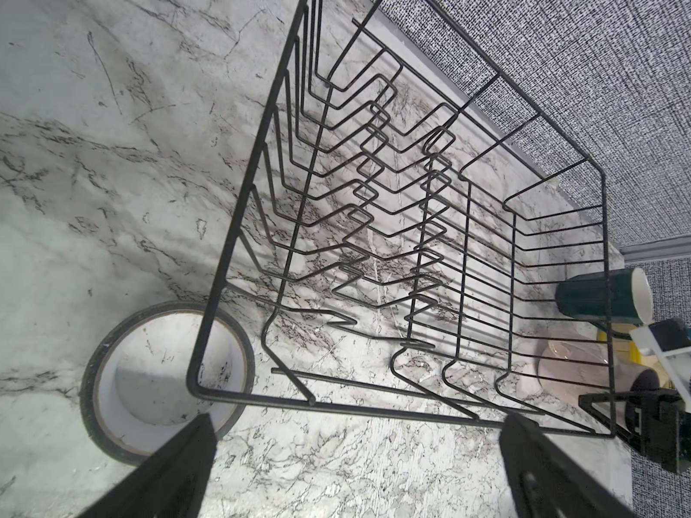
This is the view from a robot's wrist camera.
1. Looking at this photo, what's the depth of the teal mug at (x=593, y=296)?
It's 0.454 metres away.
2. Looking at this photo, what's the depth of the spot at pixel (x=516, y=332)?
It's 0.437 metres away.
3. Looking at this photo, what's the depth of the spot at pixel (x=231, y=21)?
It's 0.288 metres away.
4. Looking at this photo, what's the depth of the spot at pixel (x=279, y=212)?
It's 0.282 metres away.
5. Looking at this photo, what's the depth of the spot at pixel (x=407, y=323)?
It's 0.312 metres away.
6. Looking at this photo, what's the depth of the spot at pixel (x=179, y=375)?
It's 0.223 metres away.
